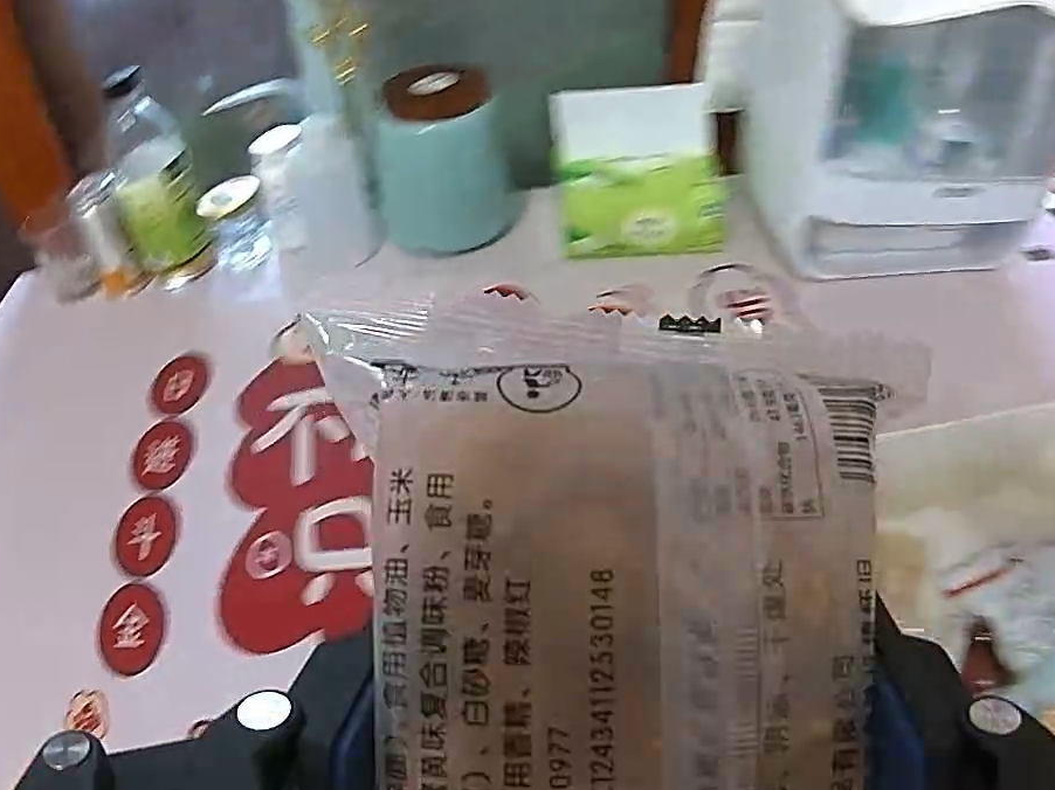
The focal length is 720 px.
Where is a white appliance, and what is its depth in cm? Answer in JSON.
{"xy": [907, 59], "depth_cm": 43.1}
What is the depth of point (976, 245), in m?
0.569
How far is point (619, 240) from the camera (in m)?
0.557
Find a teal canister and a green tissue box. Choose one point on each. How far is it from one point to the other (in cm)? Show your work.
Teal canister: pixel (446, 186), depth ≈ 52.7 cm
Green tissue box: pixel (634, 159), depth ≈ 55.3 cm
Difference across the image ≈ 14.8 cm
Depth difference = 55.3 − 52.7 = 2.6 cm
Distance = √(difference across the image² + depth difference²) = √(14.8² + 2.6²) = 15.0 cm
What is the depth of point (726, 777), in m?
0.081
